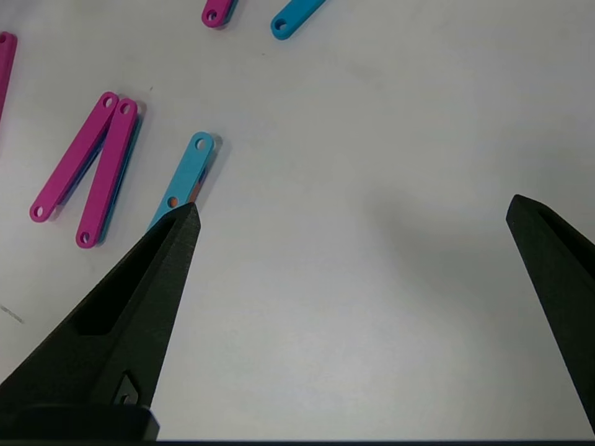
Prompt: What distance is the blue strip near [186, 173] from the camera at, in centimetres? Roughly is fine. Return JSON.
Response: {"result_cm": 32}

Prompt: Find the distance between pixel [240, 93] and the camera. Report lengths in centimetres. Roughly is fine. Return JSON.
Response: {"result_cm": 33}

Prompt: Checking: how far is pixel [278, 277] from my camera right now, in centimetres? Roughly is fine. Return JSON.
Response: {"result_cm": 29}

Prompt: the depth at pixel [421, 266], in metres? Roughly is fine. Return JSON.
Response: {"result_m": 0.26}

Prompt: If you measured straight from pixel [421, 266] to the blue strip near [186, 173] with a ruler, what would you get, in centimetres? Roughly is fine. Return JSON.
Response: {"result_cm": 19}

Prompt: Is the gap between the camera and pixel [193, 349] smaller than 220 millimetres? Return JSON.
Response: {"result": false}

